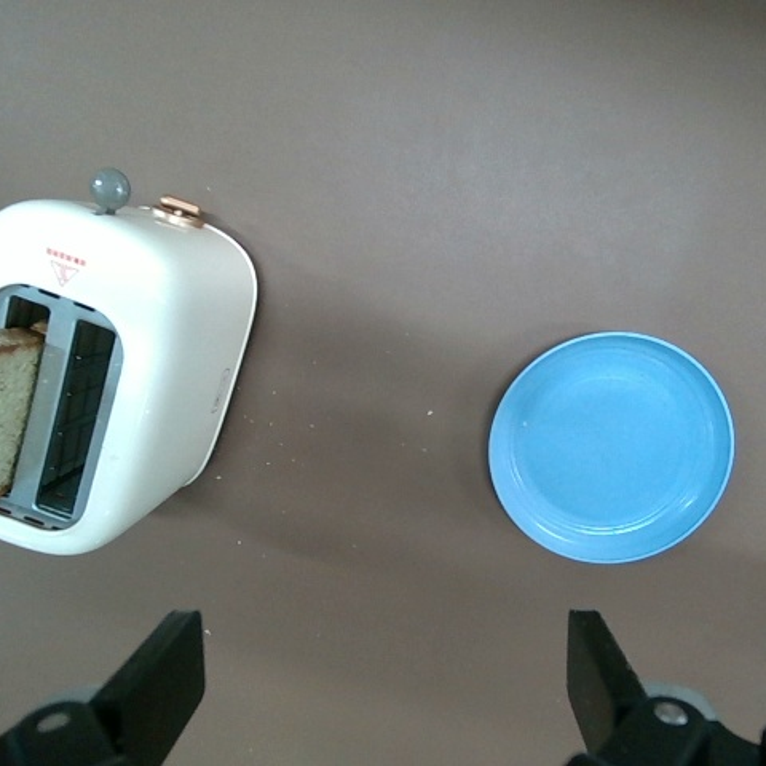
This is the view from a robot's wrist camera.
Query: tcp to the white toaster at column 168, row 353 along the approach axis, how far
[millimetres]
Result: Around 219mm to go.
Query: State the lateral offset of the white toaster at column 168, row 353 with respect to the gripper tips. [millimetres]
Result: I'd say 148mm to the left.
